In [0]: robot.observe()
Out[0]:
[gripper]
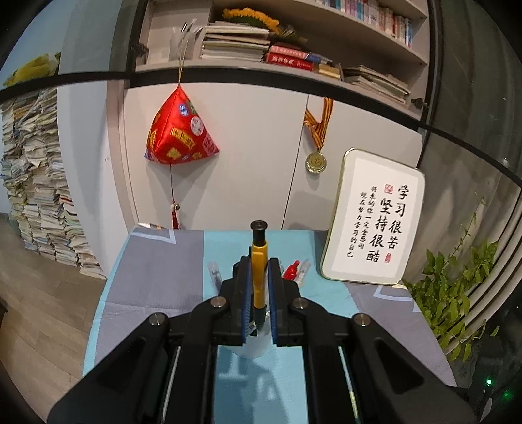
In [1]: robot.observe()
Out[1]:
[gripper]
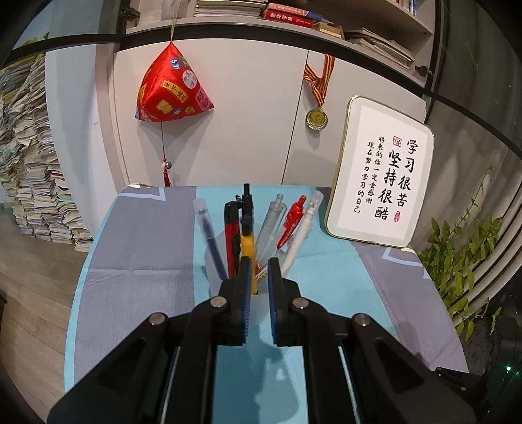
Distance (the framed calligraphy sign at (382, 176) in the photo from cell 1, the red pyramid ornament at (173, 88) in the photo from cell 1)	42 cm
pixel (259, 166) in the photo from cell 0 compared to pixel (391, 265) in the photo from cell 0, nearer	pixel (391, 265) in the photo from cell 0
